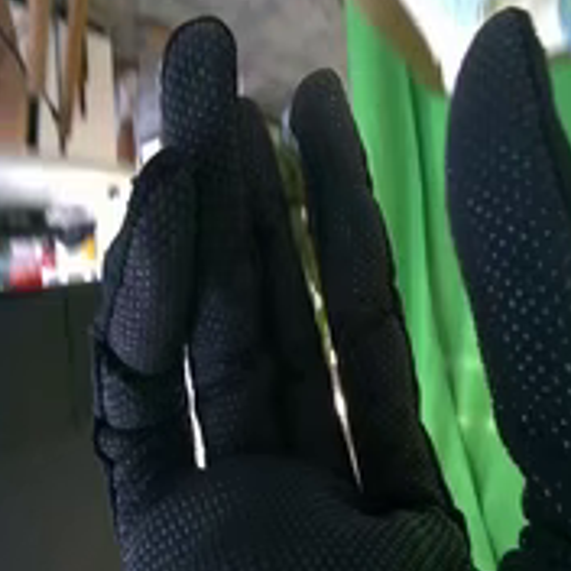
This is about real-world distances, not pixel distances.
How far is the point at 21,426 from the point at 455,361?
1.214 meters

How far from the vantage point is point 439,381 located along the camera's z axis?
1266 millimetres

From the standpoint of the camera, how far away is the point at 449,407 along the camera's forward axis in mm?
1254

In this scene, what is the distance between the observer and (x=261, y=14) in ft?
6.954

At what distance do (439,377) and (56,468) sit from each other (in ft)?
3.681

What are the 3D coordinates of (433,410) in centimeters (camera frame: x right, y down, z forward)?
(52.8, 25.1, 128.0)

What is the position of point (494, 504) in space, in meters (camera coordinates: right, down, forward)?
(0.716, 0.422, 1.209)

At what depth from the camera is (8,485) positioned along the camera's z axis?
2.157 ft

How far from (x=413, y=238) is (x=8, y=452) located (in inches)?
46.80

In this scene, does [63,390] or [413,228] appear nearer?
[63,390]

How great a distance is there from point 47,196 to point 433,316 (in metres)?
1.140

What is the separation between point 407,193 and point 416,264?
153 mm

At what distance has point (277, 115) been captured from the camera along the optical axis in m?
3.229

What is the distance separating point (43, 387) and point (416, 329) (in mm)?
1109

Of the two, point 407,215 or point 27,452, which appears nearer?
point 27,452

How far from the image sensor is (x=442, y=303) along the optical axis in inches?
50.11

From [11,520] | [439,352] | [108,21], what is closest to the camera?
[11,520]

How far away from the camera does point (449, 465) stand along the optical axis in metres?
1.262

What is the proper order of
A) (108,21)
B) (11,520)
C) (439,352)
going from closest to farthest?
1. (11,520)
2. (439,352)
3. (108,21)

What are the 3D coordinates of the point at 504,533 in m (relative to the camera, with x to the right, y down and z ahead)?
(0.744, 0.475, 1.198)

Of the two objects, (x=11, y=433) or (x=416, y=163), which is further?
(x=416, y=163)

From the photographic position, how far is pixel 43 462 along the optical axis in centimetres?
69.2

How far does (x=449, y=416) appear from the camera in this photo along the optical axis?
1.253 meters
